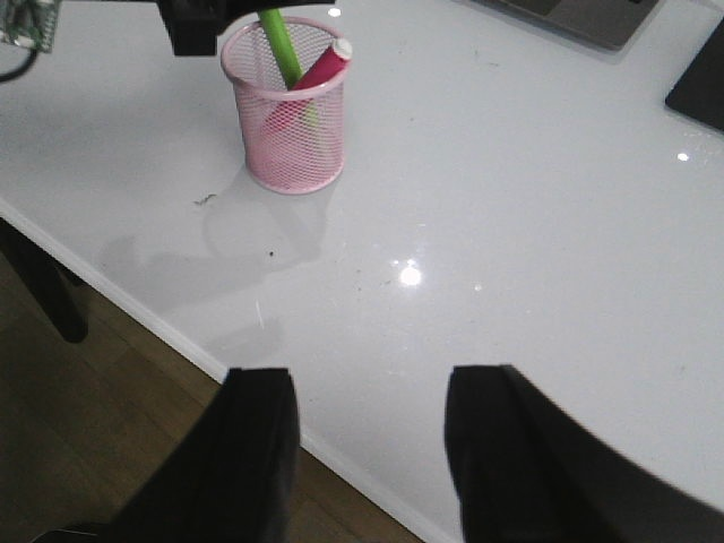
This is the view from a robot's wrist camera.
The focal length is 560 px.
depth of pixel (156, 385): 1187 millimetres
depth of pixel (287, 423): 100 millimetres
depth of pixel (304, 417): 340 millimetres
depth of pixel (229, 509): 74 millimetres
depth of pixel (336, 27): 570 millimetres
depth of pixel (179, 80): 514 millimetres
